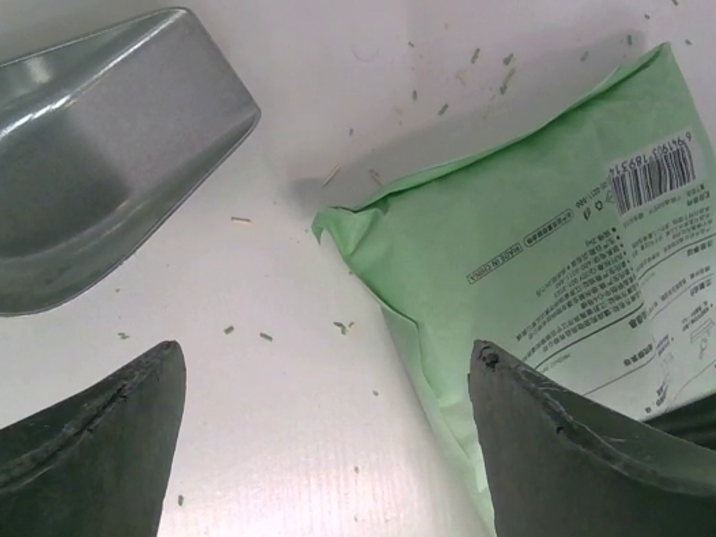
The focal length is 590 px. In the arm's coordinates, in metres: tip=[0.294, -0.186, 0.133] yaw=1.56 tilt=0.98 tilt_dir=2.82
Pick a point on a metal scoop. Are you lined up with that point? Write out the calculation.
Metal scoop: pixel (38, 163)
Spot straight below the gripper: (213, 332)
Offset right in the picture ~ -0.072 m
Offset up in the picture ~ 0.068 m
Picture right, in the arm's axes = (cos(yaw), sin(yaw)) = (cos(1.56), sin(1.56)) = (0.011, 1.000)
Picture up, in the arm's axes = (-sin(yaw), cos(yaw)) = (-1.000, 0.011)
Move = offset right * picture right + offset up * picture up = -0.072 * (0.011, 1.000) + 0.068 * (-1.000, 0.011) = (-0.069, -0.071) m
Target = tip + move = (0.294, -0.186) + (-0.069, -0.071) = (0.225, -0.257) m
Length of the move = sqrt((-0.069)**2 + (-0.071)**2) = 0.099 m
Lined up (within 0.02 m)? 0.099 >= 0.02, so no
